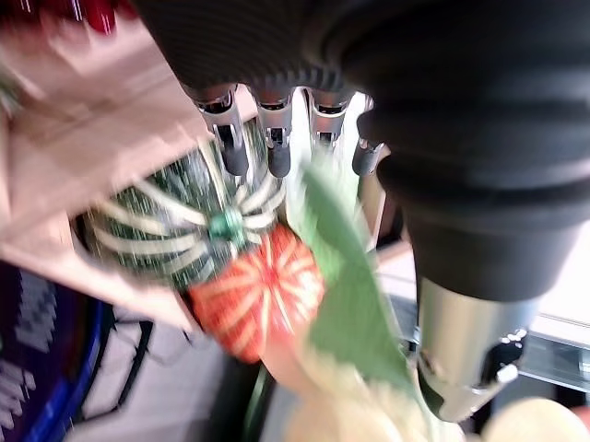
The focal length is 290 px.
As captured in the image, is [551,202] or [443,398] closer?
[551,202]

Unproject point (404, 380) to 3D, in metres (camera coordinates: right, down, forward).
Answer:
(0.045, 0.063, 0.126)

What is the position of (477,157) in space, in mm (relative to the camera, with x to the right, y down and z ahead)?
(28, -12, 45)

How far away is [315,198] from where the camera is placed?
162 millimetres

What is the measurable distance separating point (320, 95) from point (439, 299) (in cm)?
8.5

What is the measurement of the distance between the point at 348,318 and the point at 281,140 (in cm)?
9.1

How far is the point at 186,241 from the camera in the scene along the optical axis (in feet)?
0.847

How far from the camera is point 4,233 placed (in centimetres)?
16.8

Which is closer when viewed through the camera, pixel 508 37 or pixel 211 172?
pixel 508 37

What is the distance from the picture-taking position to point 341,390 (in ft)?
0.476

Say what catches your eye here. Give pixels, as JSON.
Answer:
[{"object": "striped green squash", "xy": [175, 221]}, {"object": "green leaf", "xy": [341, 257]}, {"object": "small red-orange pumpkin", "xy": [257, 296]}]

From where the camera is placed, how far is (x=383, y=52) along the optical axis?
47 millimetres

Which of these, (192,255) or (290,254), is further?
(290,254)

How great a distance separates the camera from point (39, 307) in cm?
34.9

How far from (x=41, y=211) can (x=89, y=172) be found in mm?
36

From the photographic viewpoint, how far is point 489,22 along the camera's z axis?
0.035 metres

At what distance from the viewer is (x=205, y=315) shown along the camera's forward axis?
399 mm

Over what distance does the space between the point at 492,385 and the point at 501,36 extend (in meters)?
0.082
